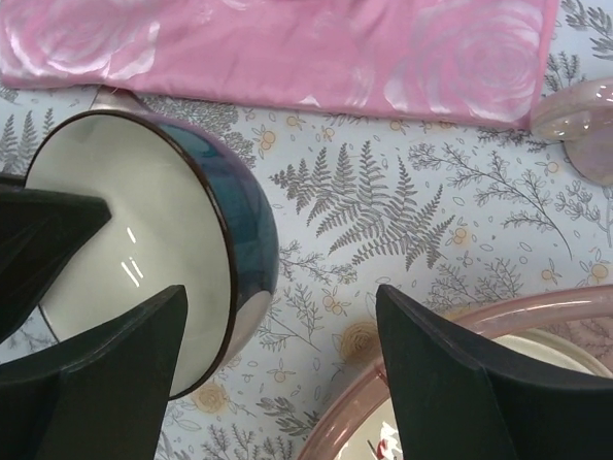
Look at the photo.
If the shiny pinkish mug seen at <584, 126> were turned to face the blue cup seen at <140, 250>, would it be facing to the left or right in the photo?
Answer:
left
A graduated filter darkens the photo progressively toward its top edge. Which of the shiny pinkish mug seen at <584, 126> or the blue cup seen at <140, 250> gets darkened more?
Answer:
the shiny pinkish mug
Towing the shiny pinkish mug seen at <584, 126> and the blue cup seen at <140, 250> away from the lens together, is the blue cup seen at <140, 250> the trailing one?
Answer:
yes
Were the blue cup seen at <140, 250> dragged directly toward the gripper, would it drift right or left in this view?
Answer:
right
